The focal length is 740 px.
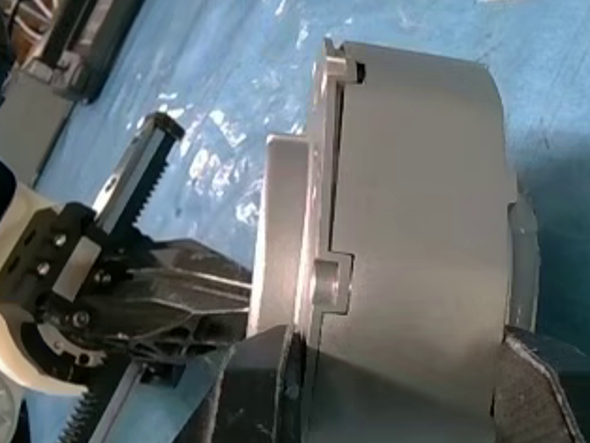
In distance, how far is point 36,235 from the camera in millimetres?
221

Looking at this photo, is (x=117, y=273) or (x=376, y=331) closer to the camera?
(x=376, y=331)

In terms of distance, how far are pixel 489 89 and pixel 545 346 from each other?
0.046 m

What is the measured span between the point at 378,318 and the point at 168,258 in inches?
4.88

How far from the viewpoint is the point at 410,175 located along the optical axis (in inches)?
3.98

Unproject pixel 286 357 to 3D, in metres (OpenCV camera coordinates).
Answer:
(-0.001, 0.015, 0.082)

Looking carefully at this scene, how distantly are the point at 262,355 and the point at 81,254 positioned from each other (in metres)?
0.145

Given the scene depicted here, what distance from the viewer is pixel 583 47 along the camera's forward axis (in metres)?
0.165

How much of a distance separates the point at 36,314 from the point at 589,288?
14.9 centimetres

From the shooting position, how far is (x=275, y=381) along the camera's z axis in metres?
0.077

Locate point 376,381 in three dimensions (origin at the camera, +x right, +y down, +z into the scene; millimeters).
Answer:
(10, 20, 93)

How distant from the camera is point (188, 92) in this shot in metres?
0.424

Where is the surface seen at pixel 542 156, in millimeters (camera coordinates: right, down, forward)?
(54, -14, 162)

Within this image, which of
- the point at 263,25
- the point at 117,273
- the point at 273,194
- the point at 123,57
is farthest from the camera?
the point at 123,57

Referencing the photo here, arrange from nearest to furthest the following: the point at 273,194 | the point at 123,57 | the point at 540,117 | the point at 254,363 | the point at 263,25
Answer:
the point at 254,363 < the point at 273,194 < the point at 540,117 < the point at 263,25 < the point at 123,57

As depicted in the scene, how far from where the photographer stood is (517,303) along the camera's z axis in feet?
0.328

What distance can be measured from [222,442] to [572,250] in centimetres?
9.6

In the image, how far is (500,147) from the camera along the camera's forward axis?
106mm

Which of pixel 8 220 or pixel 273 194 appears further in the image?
pixel 8 220

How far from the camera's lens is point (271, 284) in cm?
10.2

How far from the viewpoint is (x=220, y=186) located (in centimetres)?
32.1

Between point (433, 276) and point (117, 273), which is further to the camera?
point (117, 273)

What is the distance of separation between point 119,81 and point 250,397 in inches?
22.76
